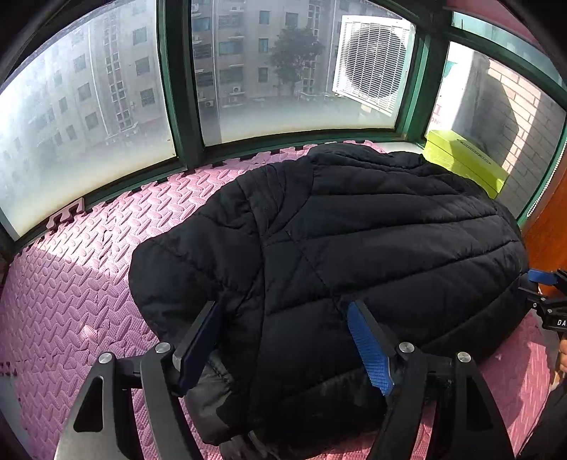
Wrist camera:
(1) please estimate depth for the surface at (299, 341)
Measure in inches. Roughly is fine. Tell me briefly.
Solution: Along the camera's viewing axis, the surface at (299, 341) is 4 in out.
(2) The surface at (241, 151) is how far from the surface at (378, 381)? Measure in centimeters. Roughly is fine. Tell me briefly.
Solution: The distance separating the surface at (378, 381) and the surface at (241, 151) is roughly 45 cm.
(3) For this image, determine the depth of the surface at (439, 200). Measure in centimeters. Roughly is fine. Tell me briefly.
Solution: In this image, the depth of the surface at (439, 200) is roughly 19 cm.
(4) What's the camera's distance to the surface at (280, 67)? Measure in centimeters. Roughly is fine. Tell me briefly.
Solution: The distance from the camera to the surface at (280, 67) is 33 cm.
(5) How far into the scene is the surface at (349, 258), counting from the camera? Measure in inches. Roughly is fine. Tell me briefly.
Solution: The surface at (349, 258) has a depth from the camera of 6 in.
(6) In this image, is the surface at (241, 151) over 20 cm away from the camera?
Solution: Yes
